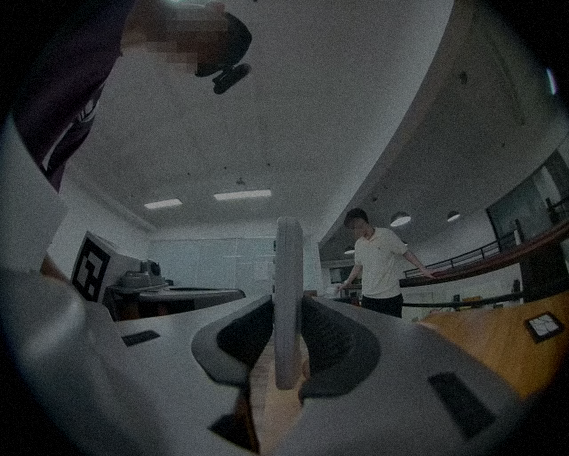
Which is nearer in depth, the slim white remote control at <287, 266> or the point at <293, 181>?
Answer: The slim white remote control at <287, 266>.
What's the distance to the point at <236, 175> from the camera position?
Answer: Approximately 2.98 metres.
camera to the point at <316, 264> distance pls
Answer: Approximately 3.13 metres.
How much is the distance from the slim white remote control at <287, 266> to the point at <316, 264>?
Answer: Approximately 3.23 metres.
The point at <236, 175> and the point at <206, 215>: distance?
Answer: Approximately 1.80 metres.
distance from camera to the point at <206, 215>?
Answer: Approximately 3.86 metres.
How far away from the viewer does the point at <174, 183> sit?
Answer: Approximately 3.00 metres.
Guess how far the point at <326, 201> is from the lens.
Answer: Approximately 2.72 metres.
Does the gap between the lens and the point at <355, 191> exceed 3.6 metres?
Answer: No.
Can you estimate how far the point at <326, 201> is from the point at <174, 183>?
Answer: Approximately 4.00 metres.
